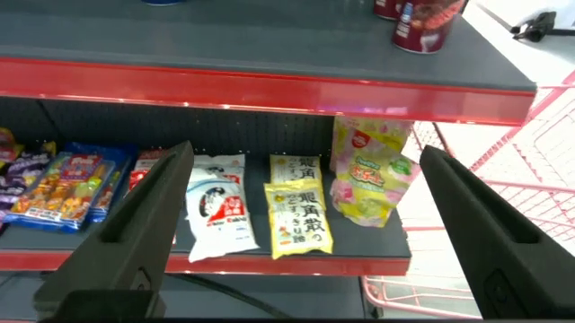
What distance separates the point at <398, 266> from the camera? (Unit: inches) 25 in.
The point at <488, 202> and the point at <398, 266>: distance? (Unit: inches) 24 in.
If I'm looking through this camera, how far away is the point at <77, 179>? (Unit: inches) 26 in.
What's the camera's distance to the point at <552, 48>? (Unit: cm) 267 cm.
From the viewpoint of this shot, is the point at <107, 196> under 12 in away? Nope.
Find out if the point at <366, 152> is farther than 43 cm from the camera Yep.
